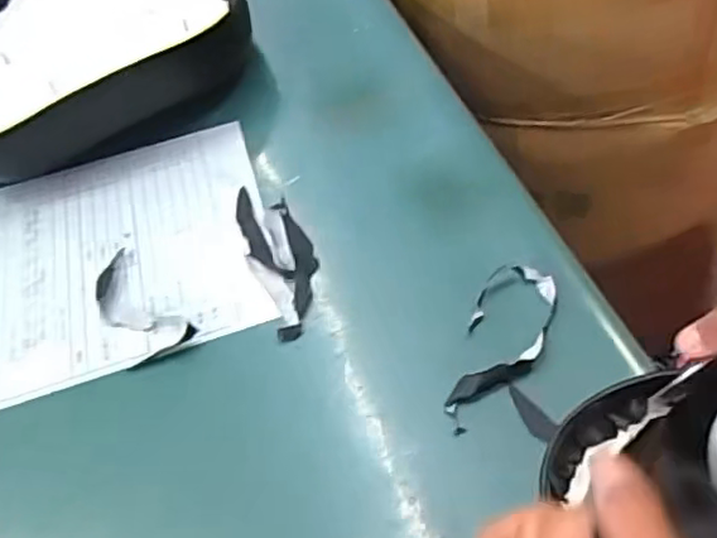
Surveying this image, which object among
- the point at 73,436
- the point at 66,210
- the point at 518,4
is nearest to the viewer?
the point at 73,436

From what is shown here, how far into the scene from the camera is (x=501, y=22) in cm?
70.6

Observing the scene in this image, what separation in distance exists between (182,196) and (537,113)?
41.4 centimetres

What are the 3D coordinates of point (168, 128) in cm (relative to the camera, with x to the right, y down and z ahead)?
(-16.2, -12.1, 62.3)

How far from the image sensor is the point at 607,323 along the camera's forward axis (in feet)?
1.498

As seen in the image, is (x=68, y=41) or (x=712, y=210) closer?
(x=68, y=41)

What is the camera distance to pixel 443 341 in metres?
0.467

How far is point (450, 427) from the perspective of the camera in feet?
1.418

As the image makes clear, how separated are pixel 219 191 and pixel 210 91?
0.347 feet

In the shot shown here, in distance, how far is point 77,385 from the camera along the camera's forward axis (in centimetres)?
48.9

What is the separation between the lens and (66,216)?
1.913ft

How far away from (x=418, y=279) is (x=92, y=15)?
0.396 m

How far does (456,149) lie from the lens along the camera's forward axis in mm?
583

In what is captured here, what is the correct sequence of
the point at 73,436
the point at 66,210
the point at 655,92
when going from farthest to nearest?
the point at 655,92 → the point at 66,210 → the point at 73,436

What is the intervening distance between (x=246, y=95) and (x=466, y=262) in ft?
0.890

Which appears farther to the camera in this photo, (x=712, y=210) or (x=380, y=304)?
(x=712, y=210)

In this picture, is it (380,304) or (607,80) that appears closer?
(380,304)

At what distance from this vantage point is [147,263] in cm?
54.1

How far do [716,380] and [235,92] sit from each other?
1.510ft

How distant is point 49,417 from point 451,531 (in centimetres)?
26.0

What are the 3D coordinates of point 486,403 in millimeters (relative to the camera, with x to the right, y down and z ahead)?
(78, 80, 439)

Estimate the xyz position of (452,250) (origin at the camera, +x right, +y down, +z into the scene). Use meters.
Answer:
(0.068, -0.014, 0.516)

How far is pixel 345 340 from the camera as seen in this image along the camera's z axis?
0.476 meters
